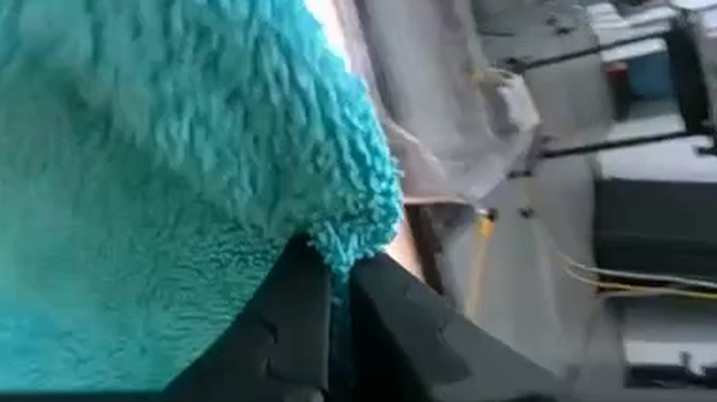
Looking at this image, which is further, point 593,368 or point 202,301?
point 593,368

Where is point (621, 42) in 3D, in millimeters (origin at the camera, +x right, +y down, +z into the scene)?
(1432, -877, 3502)

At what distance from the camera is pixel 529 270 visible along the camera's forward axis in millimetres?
3528

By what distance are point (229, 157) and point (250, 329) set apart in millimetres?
37

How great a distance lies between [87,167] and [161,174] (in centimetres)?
1.5

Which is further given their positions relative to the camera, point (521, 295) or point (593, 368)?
point (593, 368)

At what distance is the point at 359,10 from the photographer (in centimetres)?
45.9

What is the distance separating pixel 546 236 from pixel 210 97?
12.860ft

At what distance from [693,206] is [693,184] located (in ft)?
0.676

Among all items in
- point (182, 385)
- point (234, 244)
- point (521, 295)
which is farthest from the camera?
point (521, 295)

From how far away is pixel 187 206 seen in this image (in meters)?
0.106

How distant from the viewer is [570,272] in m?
4.163

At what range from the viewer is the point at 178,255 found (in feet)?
0.366

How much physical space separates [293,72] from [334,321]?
0.037 metres

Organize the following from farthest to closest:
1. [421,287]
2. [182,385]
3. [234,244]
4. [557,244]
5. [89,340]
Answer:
[557,244]
[89,340]
[234,244]
[421,287]
[182,385]

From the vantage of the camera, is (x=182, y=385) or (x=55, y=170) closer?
(x=182, y=385)

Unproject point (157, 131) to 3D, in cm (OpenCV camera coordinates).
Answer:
(-3.4, -1.2, 9.9)

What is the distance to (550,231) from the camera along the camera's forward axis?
386.8 centimetres

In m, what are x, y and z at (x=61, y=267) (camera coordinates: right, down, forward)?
(-0.061, 0.014, 0.121)

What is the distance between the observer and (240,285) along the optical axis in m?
0.110

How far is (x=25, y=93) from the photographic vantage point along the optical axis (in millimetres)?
101

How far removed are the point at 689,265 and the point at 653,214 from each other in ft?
1.436

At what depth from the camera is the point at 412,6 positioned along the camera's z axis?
0.523 metres
